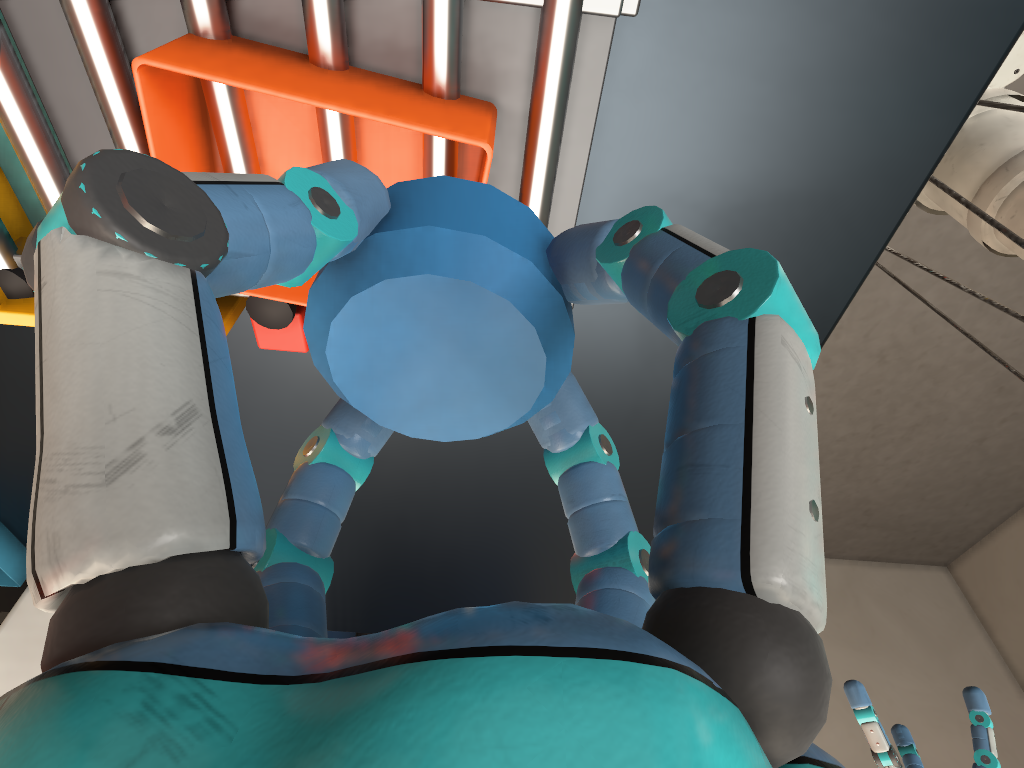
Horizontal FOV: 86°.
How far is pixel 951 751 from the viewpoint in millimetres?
2010

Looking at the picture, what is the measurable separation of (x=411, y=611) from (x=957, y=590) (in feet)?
8.875

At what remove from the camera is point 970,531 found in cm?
239.3

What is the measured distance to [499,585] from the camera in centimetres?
102.2

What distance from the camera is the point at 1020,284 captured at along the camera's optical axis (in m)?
1.541

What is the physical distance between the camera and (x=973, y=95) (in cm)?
44.5

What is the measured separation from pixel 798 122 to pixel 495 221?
1.557ft

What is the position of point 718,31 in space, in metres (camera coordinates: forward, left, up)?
(0.417, -0.158, 0.270)

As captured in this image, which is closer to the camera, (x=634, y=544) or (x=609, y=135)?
(x=634, y=544)

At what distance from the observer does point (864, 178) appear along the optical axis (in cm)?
49.2

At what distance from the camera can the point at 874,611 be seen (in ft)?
7.839

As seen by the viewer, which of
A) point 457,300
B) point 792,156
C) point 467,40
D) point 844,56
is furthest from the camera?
point 792,156

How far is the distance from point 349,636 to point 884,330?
72.04 inches

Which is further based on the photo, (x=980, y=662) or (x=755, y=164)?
(x=980, y=662)

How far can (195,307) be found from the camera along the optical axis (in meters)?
0.055

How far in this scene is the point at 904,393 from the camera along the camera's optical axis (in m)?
1.834

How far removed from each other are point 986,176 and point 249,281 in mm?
934

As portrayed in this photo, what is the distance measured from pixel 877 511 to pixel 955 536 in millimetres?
466

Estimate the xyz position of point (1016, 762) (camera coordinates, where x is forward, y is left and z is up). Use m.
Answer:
(2.006, -1.858, -1.394)

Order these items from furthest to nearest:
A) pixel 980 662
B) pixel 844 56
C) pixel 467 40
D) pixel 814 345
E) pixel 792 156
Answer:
1. pixel 980 662
2. pixel 792 156
3. pixel 844 56
4. pixel 467 40
5. pixel 814 345

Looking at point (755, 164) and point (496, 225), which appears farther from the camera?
point (755, 164)

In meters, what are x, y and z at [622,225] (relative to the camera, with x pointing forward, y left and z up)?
(0.096, -0.020, 0.028)

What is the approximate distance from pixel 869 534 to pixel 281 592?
2.905 meters
